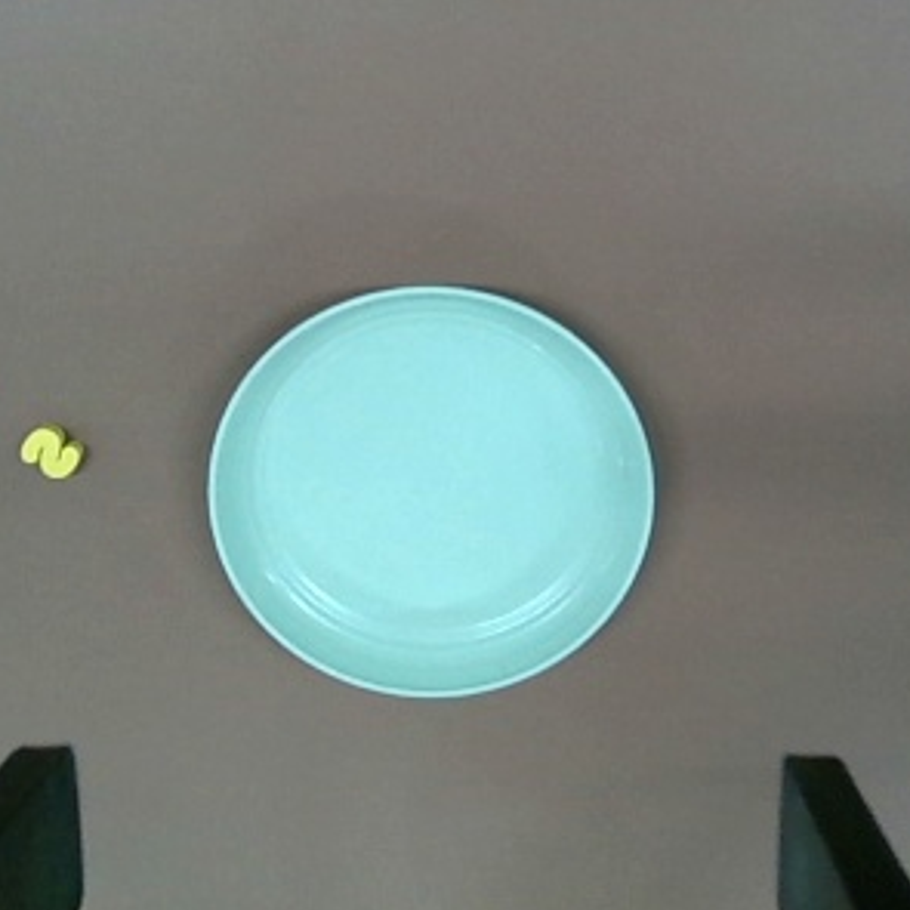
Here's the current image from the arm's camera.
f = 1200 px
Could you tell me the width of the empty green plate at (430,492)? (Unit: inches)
Approximately 7.9 in
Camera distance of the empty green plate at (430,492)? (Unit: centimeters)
Approximately 55.5 cm
